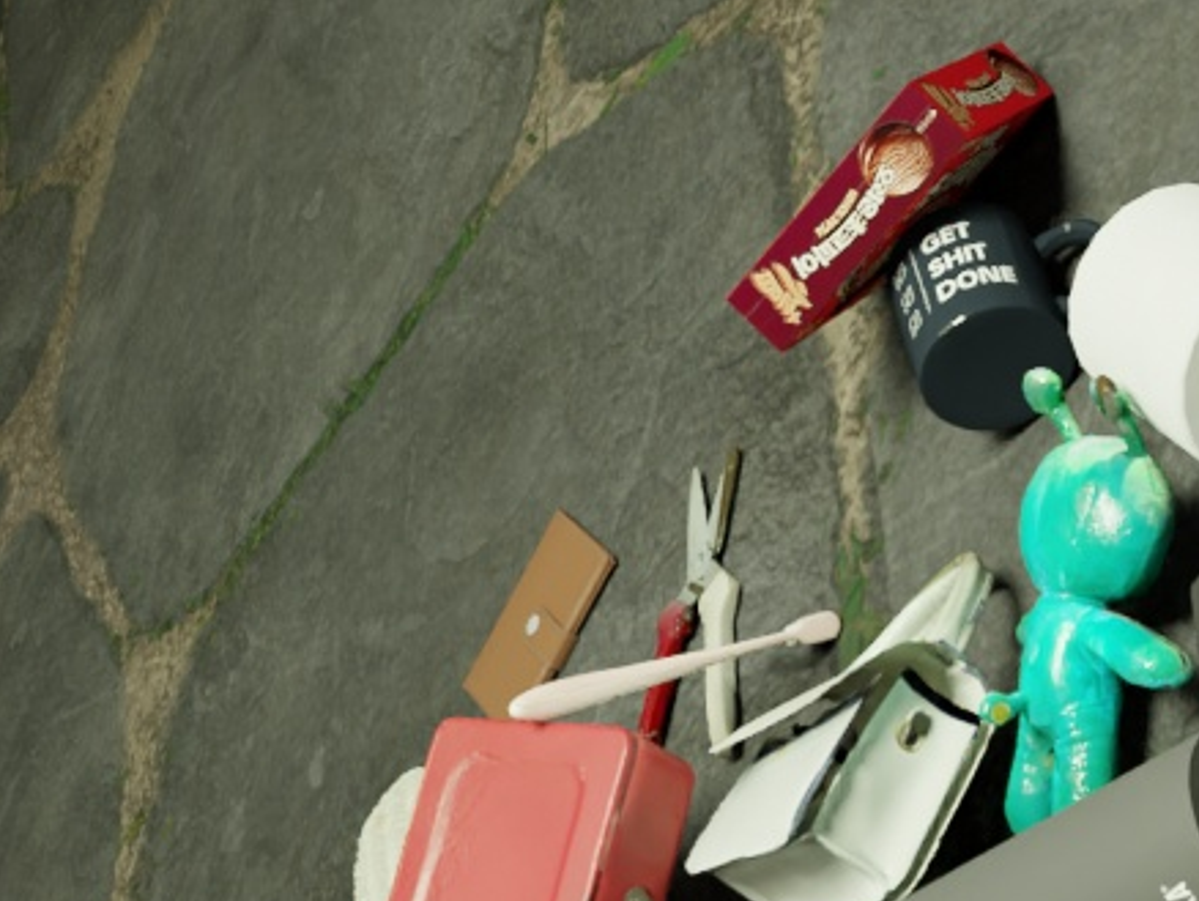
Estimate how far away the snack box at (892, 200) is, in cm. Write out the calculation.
Edge pixels: (1015, 53), (753, 329)
Real size parallel to the image plane ≈ 17.9 cm
Size in pixels = √((1015 − 753)² + (329 − 53)²) = 381 px
Focal length ≈ 2510 px
Distance from the camera = focal length × real size ÷ size in pixels = 2510 × 17.9 ÷ 381 = 117.9 cm
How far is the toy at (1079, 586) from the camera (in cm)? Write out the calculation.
Edge pixels: (1053, 372), (1018, 834)
Real size parallel to the image plane ≈ 18.4 cm
Size in pixels = √((1053 − 1018)² + (834 − 372)²) = 463 px
Distance from the camera = focal length × real size ÷ size in pixels = 2510 × 18.4 ÷ 463 = 99.7 cm
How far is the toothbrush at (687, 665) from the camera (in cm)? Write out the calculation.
Edge pixels: (502, 715), (839, 627)
Real size parallel to the image plane ≈ 16.0 cm
Size in pixels = √((839 − 502)² + (715 − 627)²) = 348 px
Distance from the camera = focal length × real size ÷ size in pixels = 2510 × 16.0 ÷ 348 = 115.4 cm
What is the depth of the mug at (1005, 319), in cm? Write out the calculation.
Edge pixels: (992, 202), (992, 434)
Real size parallel to the image plane ≈ 10.4 cm
Size in pixels = 434 − 202 = 232 px
Distance from the camera = focal length × real size ÷ size in pixels = 2510 × 10.4 ÷ 232 = 112.5 cm
